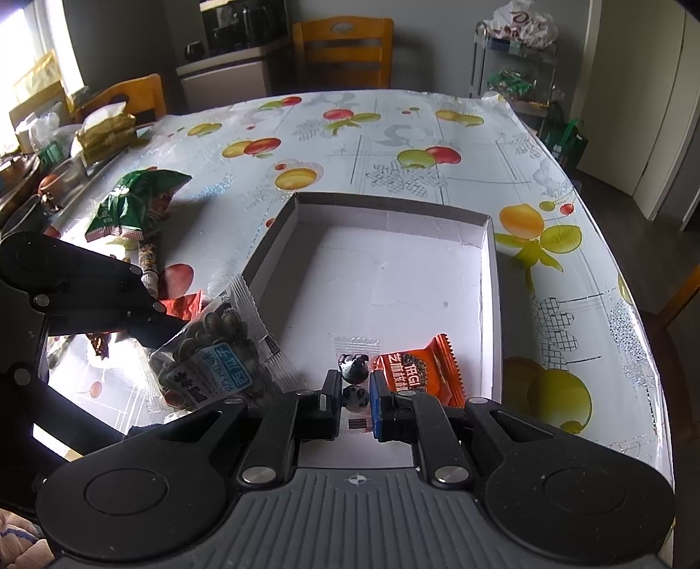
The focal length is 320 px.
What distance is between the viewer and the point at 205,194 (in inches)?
15.63

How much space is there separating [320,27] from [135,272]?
144.5 cm

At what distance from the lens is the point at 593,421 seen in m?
0.185

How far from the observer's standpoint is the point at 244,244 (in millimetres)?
326

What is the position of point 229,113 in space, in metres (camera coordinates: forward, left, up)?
(0.602, 0.289, 0.417)

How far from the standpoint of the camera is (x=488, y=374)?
0.202 meters

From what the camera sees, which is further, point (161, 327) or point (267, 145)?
point (267, 145)

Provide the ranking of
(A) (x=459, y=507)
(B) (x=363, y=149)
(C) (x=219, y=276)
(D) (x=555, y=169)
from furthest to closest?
(B) (x=363, y=149) → (D) (x=555, y=169) → (C) (x=219, y=276) → (A) (x=459, y=507)

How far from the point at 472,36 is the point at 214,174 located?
4.385 ft

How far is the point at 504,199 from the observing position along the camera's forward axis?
13.80 inches

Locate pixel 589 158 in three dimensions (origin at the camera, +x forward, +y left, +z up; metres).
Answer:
(1.601, -1.533, 0.931)

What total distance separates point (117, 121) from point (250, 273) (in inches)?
26.52

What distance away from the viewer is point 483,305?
10.06 inches

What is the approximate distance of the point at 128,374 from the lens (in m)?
0.236

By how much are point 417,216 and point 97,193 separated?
1.911ft

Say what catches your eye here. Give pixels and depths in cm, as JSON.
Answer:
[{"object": "green snack bag", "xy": [131, 205], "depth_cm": 30.0}, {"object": "orange snack packet", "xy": [420, 372], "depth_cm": 20.4}, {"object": "patterned tube snack", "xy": [148, 262], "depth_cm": 29.8}, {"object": "red wrapper", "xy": [181, 304], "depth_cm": 27.0}, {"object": "white shallow box", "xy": [385, 214], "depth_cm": 30.7}]

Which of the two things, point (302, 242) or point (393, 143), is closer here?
point (302, 242)

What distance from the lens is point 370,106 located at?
548mm
